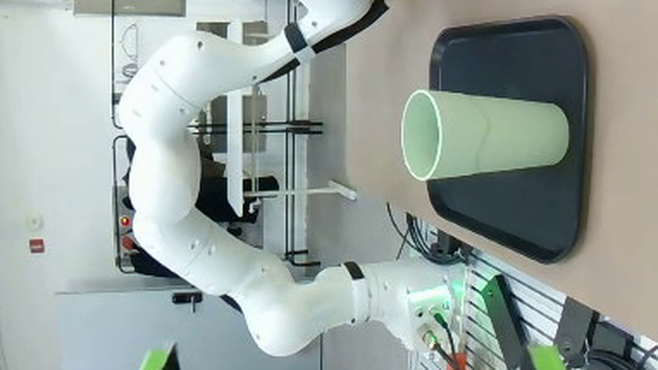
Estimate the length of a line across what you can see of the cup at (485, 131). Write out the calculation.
True span ≈ 7.2 cm
Opposite edges: (485, 97), (485, 171)
Apparent span = 171 - 97 = 74 px
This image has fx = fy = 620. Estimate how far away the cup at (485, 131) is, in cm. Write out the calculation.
Distance = focal length · true span / apparent span = 620 · 7.2 / 74 = 60.3 cm
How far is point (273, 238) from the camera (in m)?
4.48
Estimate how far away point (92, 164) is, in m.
4.29
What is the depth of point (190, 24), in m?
4.28
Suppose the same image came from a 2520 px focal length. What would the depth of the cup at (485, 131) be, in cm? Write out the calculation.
Distance = focal length · true span / apparent span = 2520 · 7.2 / 74 = 245.2 cm
